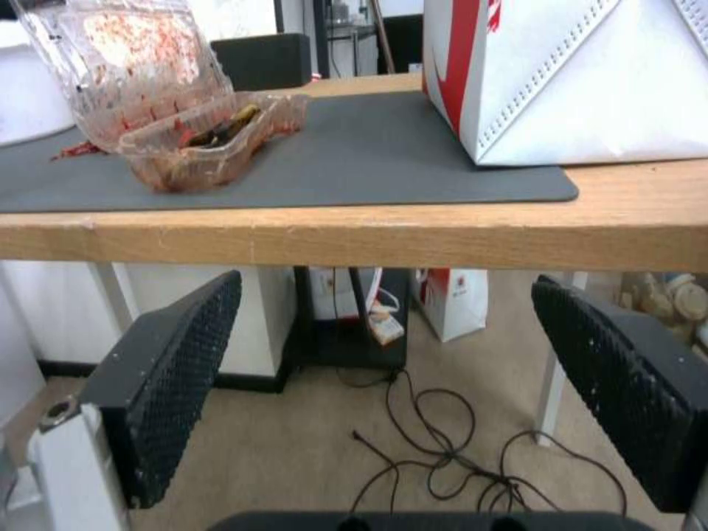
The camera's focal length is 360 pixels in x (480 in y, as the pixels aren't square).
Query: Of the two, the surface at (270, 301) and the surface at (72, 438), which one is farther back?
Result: the surface at (270, 301)
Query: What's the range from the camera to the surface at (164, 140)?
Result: 30.8 cm
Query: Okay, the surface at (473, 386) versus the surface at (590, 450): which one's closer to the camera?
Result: the surface at (590, 450)
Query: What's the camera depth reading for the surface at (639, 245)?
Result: 18.9 cm
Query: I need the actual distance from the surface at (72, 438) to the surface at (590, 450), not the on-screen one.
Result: 122.8 cm
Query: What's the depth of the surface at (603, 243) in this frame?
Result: 19.2 cm
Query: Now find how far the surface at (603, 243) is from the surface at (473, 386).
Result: 107.7 cm
